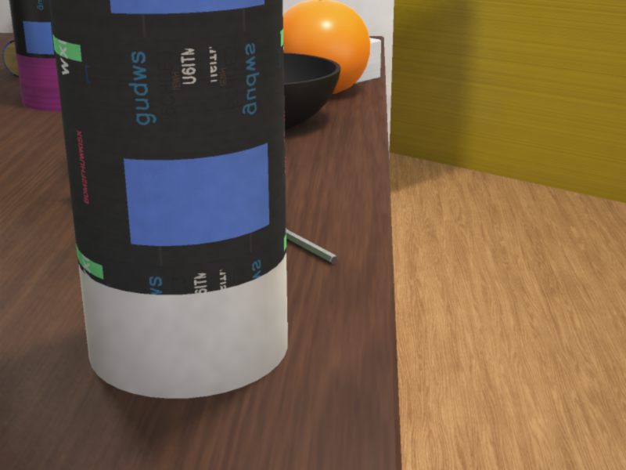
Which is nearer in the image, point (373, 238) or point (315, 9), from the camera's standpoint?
point (373, 238)

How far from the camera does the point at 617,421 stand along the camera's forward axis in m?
1.901

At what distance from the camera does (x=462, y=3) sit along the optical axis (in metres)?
3.270

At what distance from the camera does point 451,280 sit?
2.541 meters

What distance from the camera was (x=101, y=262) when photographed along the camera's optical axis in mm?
303

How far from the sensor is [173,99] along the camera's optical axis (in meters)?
0.274

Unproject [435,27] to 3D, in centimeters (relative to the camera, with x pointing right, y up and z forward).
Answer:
(45.7, 77.6, 336.8)

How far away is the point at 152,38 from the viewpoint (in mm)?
267

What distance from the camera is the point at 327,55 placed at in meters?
0.681

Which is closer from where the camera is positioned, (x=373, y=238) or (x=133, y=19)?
(x=133, y=19)

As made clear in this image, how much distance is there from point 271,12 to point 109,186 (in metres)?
0.075

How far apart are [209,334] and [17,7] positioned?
443 mm

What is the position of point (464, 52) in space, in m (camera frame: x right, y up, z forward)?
(0.558, 0.674, 3.325)

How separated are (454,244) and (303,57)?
2.165m

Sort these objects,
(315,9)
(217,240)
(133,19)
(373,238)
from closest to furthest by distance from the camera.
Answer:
(133,19) < (217,240) < (373,238) < (315,9)

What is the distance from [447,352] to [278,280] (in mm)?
1892

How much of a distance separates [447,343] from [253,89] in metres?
1.979

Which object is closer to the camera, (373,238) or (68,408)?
(68,408)

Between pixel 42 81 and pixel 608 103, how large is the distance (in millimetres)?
2683

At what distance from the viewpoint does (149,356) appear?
30.8cm

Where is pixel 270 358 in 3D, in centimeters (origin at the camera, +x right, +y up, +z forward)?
(-1.6, -4.5, 32.8)

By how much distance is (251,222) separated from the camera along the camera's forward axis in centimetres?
30.1

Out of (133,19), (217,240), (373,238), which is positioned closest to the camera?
(133,19)
